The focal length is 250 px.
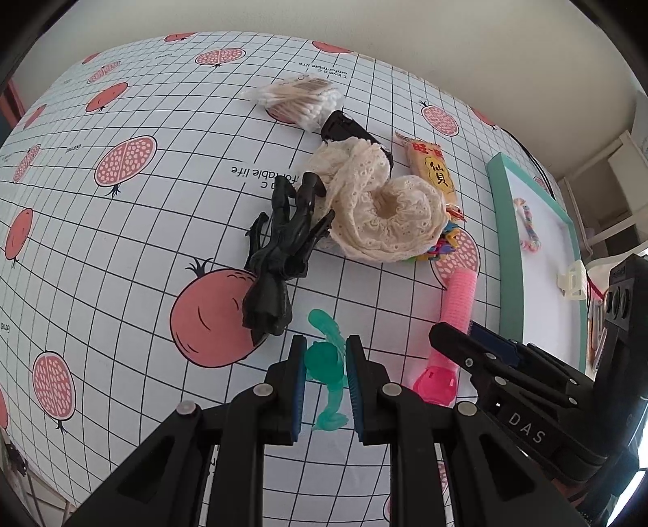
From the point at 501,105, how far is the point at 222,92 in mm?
529

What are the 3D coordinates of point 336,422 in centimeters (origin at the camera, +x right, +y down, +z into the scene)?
(0.6, 8.1, 11.0)

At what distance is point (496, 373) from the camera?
0.324 feet

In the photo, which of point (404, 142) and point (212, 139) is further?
point (404, 142)

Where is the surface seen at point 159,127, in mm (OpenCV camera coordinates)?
(-162, -138, 182)

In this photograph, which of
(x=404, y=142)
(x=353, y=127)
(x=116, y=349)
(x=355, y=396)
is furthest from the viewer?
(x=404, y=142)

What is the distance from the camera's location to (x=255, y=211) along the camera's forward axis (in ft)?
0.576

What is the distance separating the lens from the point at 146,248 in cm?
14.8

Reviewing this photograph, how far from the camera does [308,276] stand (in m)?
0.169

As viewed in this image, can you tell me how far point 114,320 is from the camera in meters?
0.127

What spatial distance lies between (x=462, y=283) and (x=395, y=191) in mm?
91

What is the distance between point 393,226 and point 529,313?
0.212 m

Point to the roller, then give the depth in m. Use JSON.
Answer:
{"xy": [455, 309], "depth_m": 0.167}

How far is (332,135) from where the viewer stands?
0.197m

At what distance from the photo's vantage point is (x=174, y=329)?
0.137 metres

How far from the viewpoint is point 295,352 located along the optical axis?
102 mm

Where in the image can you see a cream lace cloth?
(377,211)

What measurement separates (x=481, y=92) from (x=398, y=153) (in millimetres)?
369

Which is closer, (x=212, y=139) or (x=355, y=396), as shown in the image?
(x=355, y=396)
